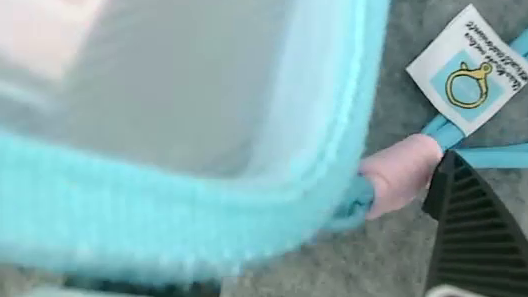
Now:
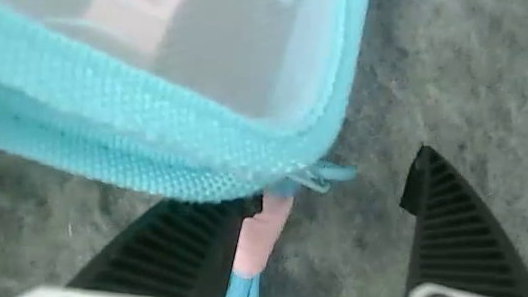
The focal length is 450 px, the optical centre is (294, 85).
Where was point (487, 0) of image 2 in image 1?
out of view
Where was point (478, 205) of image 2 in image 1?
on the gripper
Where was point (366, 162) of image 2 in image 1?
[380, 282]
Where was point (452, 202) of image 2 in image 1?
on the gripper
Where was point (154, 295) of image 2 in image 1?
on the gripper
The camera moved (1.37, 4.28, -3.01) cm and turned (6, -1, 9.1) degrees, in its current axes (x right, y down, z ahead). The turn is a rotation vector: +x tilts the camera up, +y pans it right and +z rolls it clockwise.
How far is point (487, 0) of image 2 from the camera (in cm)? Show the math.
Match in image 1: out of view, so can't triangulate
Estimated depth ~ 17.4 cm
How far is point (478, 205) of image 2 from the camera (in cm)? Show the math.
Match in image 1: it moves with the camera, so can't triangulate
Estimated depth ~ 10.2 cm
